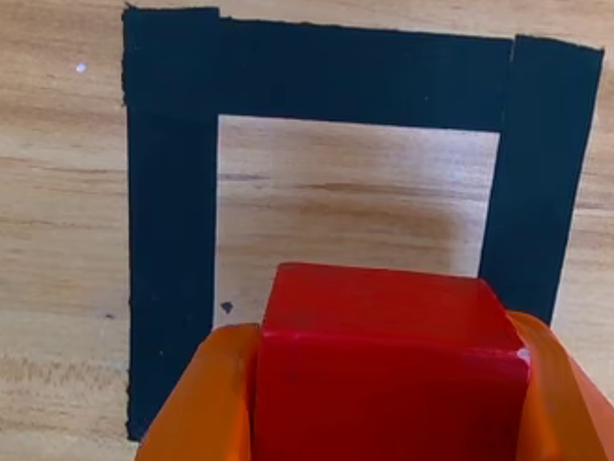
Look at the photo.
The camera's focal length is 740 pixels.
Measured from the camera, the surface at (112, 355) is 178 millimeters away.
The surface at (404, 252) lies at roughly 172 millimeters from the camera.
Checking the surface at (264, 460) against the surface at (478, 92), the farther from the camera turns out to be the surface at (478, 92).
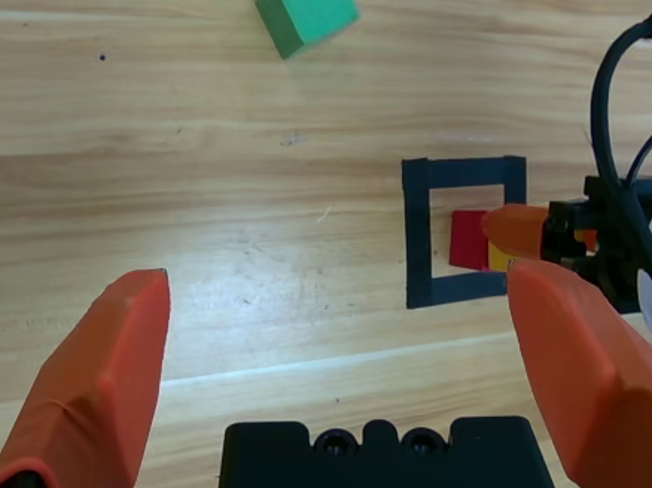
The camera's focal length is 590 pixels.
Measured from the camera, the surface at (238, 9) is 356 millimeters away.
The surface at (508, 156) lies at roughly 432 millimeters from the camera.
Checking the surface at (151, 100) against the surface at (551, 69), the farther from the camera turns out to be the surface at (551, 69).
